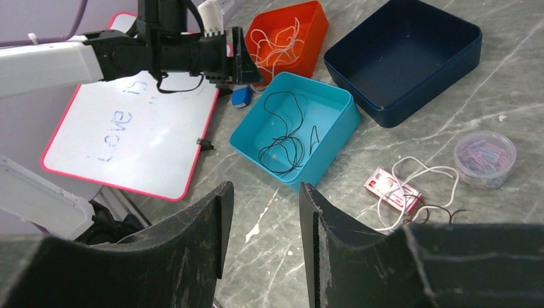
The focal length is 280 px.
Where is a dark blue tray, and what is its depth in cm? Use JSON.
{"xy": [407, 54], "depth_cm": 49.9}
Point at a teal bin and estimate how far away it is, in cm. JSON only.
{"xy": [293, 131], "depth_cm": 54.1}
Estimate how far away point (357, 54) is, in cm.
54.2
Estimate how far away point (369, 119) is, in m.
0.478
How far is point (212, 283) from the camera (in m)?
0.103
